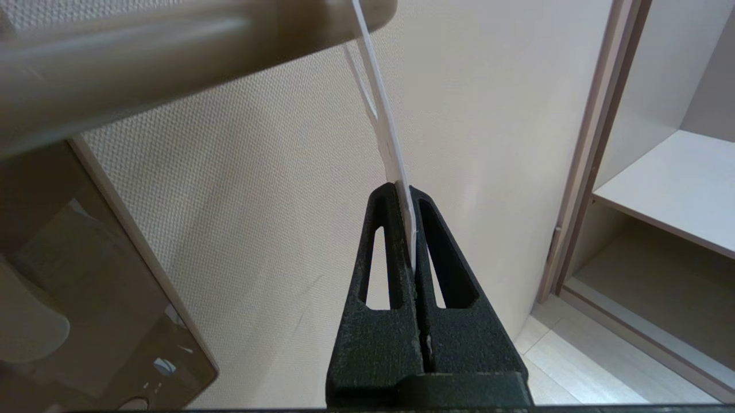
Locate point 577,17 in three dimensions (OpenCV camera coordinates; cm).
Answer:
(31.4, -28.9, 56.1)

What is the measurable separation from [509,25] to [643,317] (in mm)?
998

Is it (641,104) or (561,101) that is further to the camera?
(641,104)

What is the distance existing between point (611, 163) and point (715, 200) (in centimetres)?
24.3

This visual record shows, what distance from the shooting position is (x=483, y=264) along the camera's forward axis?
2.140ft

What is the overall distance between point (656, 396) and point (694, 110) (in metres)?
0.802

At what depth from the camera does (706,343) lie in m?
0.968

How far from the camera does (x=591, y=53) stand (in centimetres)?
68.2

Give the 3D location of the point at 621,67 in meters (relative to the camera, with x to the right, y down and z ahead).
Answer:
(0.507, -0.285, 0.747)

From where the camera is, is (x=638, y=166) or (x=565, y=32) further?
(x=638, y=166)

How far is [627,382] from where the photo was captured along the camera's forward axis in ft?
3.208

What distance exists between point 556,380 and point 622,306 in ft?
0.954

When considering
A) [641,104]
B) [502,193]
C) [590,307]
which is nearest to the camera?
[502,193]

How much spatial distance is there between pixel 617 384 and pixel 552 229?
444 millimetres

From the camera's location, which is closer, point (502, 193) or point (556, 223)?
point (502, 193)

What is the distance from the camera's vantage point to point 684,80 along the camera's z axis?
96.8cm

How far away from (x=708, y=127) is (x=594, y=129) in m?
0.556

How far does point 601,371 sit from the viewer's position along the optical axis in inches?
39.50

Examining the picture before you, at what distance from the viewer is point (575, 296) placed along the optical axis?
44.12 inches

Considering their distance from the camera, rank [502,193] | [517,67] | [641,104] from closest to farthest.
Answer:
[517,67]
[502,193]
[641,104]

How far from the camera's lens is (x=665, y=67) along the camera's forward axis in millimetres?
852

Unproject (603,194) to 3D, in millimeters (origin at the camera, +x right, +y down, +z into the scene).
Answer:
(581, -38, 926)

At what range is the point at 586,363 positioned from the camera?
3.359 feet
